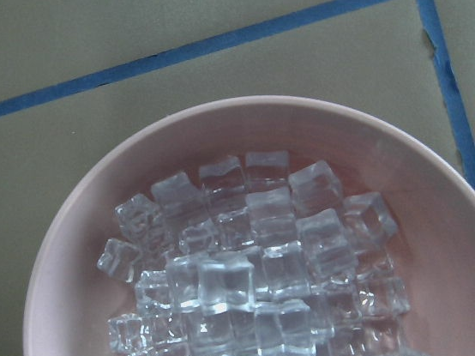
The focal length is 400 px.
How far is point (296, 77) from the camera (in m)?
0.254
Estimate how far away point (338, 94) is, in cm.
25.1
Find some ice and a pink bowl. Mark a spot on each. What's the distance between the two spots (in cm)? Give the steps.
Ice: pixel (119, 260), depth ≈ 21.4 cm
Pink bowl: pixel (72, 298), depth ≈ 19.7 cm
Gap in the image plane ≈ 2.6 cm
Depth gap = 21.4 - 19.7 = 1.7 cm
Straight-line distance = √(gap in the image plane² + depth gap²) = √(2.6² + 1.7²) = 3.1 cm
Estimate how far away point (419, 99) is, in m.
0.245
